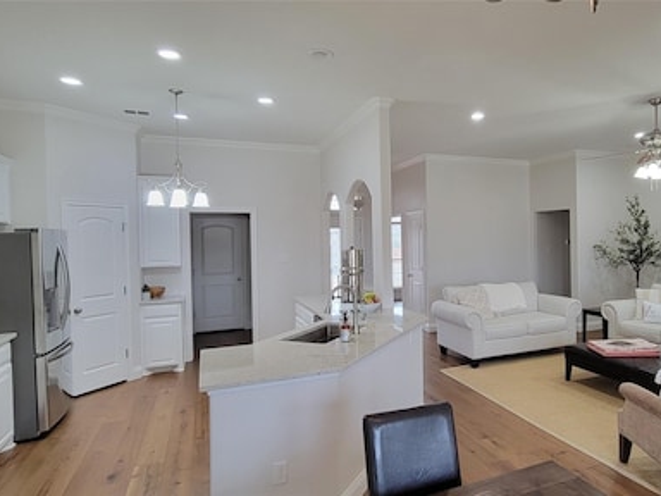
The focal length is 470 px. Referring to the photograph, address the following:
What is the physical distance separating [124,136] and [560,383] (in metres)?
5.28

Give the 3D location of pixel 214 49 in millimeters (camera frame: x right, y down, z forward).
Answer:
(-736, -1311, 3267)

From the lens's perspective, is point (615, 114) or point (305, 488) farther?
point (615, 114)

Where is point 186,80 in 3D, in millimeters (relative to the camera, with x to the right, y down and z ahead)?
(-1087, -1314, 3914)

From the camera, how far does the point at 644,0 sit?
7.63ft

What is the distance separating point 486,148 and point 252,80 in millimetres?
4021

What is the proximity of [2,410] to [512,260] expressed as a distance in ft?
21.7

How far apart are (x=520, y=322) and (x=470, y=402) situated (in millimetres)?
1668

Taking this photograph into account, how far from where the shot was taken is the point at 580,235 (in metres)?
6.79

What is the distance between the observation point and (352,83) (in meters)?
3.80

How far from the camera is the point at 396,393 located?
326 centimetres

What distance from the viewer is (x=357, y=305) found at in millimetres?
3241

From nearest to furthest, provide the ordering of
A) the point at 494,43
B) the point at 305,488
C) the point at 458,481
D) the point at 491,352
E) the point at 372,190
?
1. the point at 458,481
2. the point at 305,488
3. the point at 494,43
4. the point at 372,190
5. the point at 491,352

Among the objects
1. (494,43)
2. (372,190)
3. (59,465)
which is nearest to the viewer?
(494,43)

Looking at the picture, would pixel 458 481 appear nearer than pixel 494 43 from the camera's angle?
Yes

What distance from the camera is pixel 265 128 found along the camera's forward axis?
5.45 metres

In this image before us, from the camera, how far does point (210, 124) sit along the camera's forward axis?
5.38m

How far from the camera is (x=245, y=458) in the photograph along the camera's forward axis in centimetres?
240

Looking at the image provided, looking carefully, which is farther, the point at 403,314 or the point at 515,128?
the point at 515,128

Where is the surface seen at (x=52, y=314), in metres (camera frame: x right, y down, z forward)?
(-2.19, 0.54, 4.21)

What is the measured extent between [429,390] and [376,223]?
179 cm

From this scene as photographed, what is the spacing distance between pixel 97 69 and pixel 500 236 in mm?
5964

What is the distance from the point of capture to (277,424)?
96.2 inches
